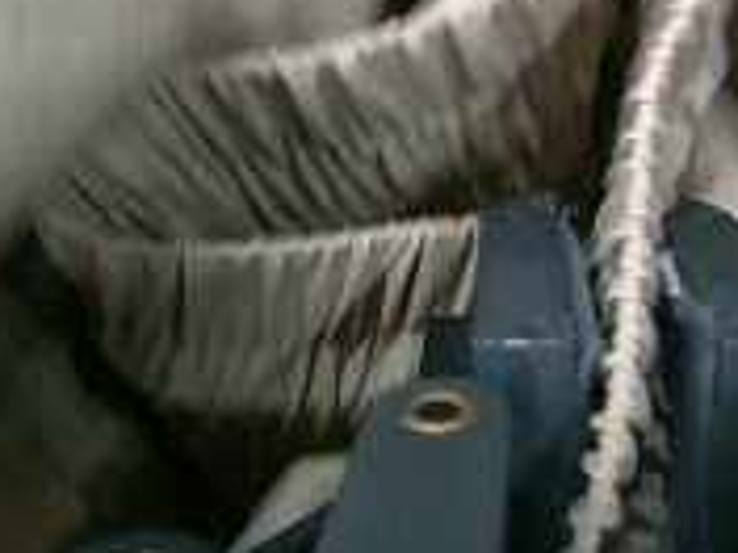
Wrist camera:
Who's closer to the camera, the spot at pixel (501, 379) or the spot at pixel (459, 148)? Reply in plain English.
The spot at pixel (501, 379), it seems.
Report the depth value at the spot at pixel (538, 349). I need it in centimeters. Reply in plain English.
Roughly 7.2 cm from the viewpoint.
Between the spot at pixel (484, 441) and the spot at pixel (530, 39), which is at greater depth? Reply in plain English.
The spot at pixel (530, 39) is more distant.
depth from camera for the spot at pixel (442, 136)
I need it in centimeters. Reply in plain English.
It's roughly 9.9 cm from the lens.
Could you estimate how far the spot at pixel (446, 81) is from the camera (centimeters)? Reply in plain English.
About 9.5 cm.
